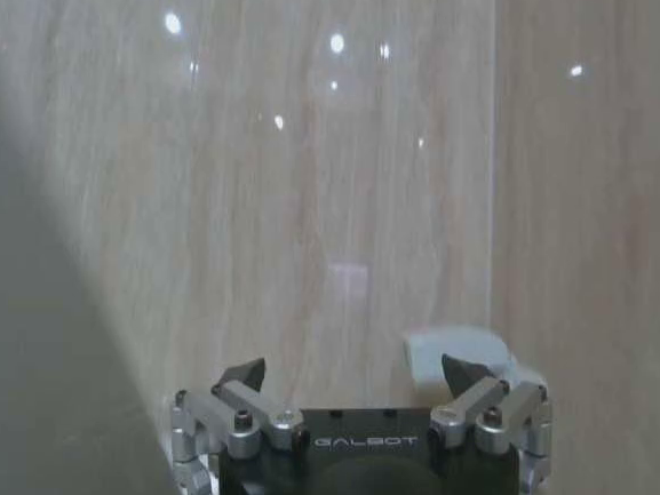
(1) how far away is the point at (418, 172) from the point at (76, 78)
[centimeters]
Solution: 35.9
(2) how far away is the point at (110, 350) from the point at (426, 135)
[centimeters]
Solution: 37.2
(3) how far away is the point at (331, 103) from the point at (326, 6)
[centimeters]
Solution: 8.5
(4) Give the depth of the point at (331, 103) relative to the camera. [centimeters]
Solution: 40.1
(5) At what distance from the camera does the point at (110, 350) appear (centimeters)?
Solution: 37.3
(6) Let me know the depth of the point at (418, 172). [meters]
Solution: 0.402
